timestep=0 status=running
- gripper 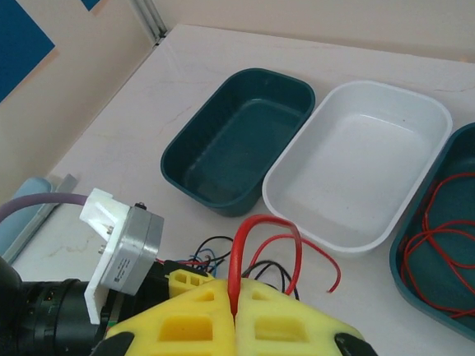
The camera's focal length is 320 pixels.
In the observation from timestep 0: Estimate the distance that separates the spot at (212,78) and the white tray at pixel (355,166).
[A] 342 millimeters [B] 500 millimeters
A
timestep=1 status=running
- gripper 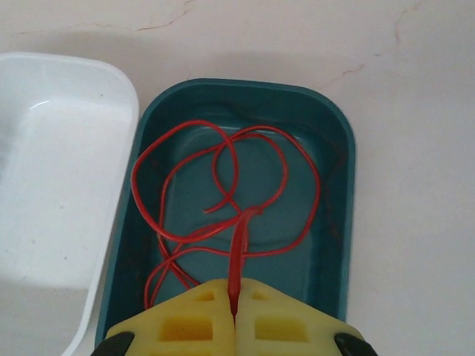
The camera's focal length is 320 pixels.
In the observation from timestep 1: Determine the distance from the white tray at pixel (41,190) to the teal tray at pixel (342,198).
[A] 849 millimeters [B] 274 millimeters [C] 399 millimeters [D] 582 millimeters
B
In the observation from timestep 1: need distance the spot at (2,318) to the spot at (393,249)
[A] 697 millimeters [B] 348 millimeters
B
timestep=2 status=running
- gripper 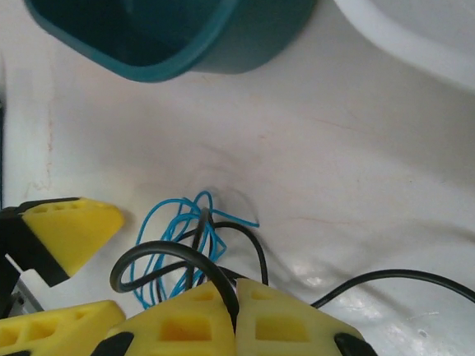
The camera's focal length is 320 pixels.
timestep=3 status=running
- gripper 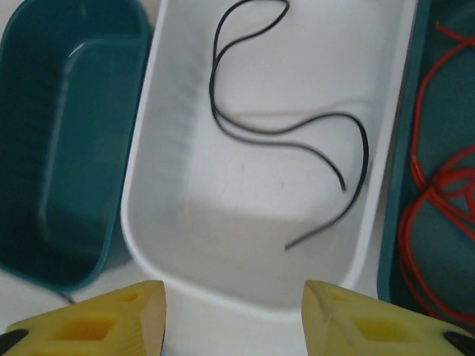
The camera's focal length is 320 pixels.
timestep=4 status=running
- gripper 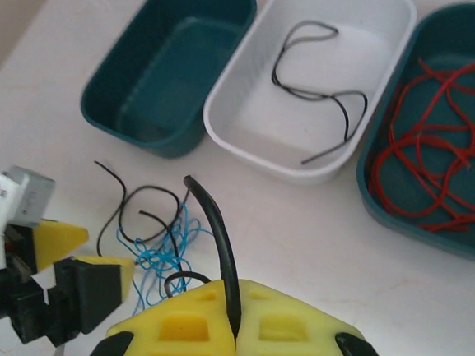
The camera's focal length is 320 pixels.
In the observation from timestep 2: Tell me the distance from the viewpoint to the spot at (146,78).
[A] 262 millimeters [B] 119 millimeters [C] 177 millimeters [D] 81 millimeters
B
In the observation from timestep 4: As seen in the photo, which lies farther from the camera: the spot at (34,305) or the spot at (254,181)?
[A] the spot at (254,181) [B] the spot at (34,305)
A
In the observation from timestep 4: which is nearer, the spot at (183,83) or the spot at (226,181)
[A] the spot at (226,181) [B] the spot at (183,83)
A
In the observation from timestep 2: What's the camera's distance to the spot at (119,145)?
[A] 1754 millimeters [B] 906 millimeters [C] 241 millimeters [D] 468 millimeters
C
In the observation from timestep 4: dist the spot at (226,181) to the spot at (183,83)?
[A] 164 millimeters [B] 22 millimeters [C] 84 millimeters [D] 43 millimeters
A
